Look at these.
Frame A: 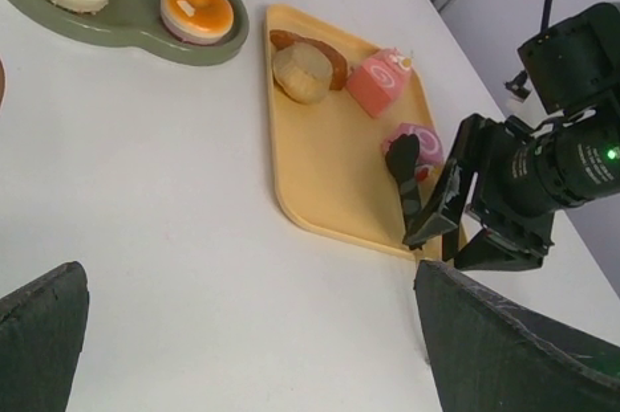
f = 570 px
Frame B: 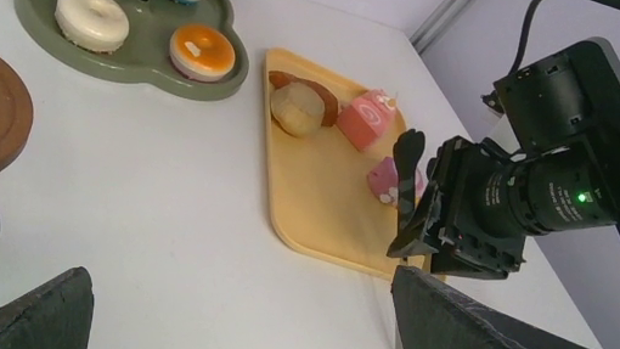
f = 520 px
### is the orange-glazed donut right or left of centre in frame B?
left

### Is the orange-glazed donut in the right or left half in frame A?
left

